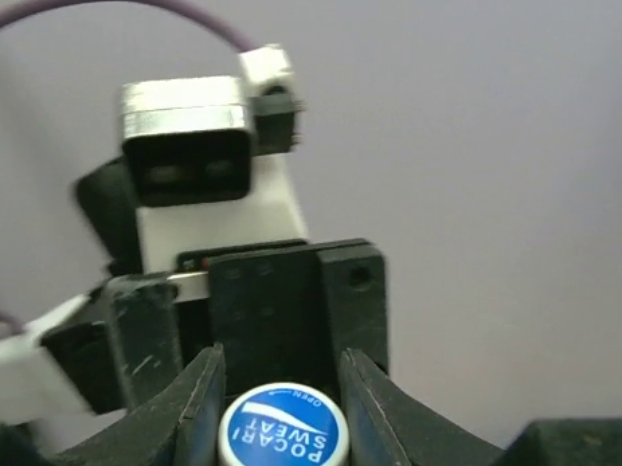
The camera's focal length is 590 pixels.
- I'd like to know the distance between the point at column 587, row 266 and the point at column 110, row 292.
A. 234 millimeters
B. 627 millimeters
C. 1027 millimeters
D. 383 millimeters
- B.
- Let me know the depth of the point at column 572, row 223.
A. 1127 millimeters
B. 663 millimeters
- B.
- How far back from the lens is the point at column 417, row 24?
A. 126 millimeters
B. 269 millimeters
C. 59 millimeters
D. 574 millimeters
- D.
- Need to know the nearer one: the point at column 110, row 292 or the point at column 347, row 430.
A. the point at column 110, row 292
B. the point at column 347, row 430
- B.
- I want to know how far the point at column 575, row 412 is from the camera.
A. 467 millimeters
B. 767 millimeters
- B.
